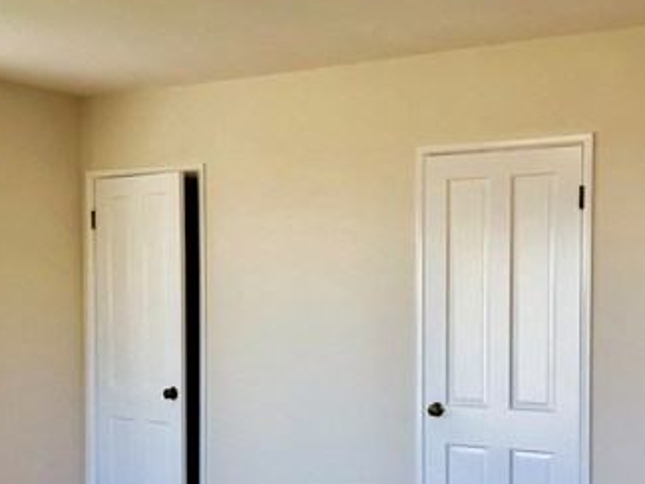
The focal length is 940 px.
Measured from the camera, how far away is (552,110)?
12.5 feet

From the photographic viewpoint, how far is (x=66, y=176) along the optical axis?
5.01 meters

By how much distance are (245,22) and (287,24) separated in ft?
0.52

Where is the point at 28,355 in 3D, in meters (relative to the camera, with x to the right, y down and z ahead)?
(-1.48, 0.58, 4.76)

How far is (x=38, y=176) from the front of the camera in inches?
191

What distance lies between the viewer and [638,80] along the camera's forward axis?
3.64m

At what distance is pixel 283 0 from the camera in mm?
3353

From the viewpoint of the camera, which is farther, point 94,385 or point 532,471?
point 94,385

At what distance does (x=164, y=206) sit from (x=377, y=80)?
1.29m

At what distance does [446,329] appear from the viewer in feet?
13.1

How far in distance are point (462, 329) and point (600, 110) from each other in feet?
3.42

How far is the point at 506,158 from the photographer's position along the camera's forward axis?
3.88m

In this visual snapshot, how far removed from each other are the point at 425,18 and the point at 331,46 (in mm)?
547

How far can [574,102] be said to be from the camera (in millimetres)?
3758

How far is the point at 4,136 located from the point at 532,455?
293 cm

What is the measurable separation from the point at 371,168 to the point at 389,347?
2.63ft

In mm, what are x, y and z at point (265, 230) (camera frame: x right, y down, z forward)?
(-268, -53, 4499)

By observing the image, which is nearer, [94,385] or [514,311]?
[514,311]

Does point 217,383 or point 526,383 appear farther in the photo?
point 217,383

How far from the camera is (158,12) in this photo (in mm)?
3502

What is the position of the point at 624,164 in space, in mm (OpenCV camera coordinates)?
(1171, -299, 3644)
